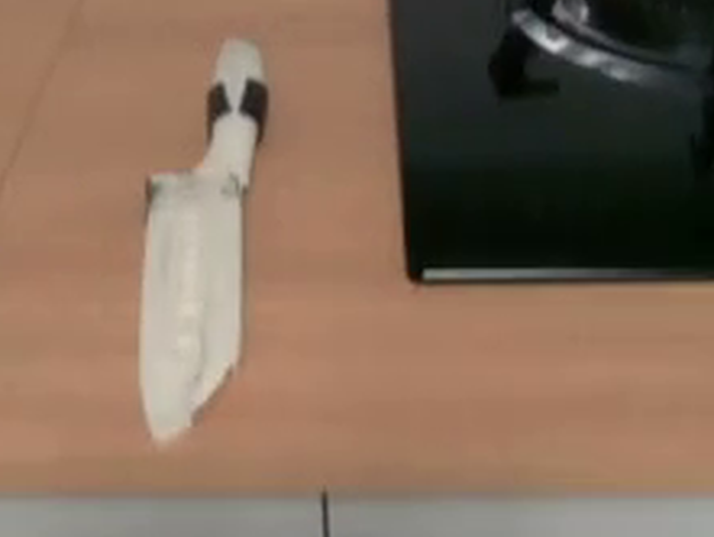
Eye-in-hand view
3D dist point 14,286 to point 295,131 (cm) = 15
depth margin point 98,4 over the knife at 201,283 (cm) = 18
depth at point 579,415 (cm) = 39
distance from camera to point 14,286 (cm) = 42
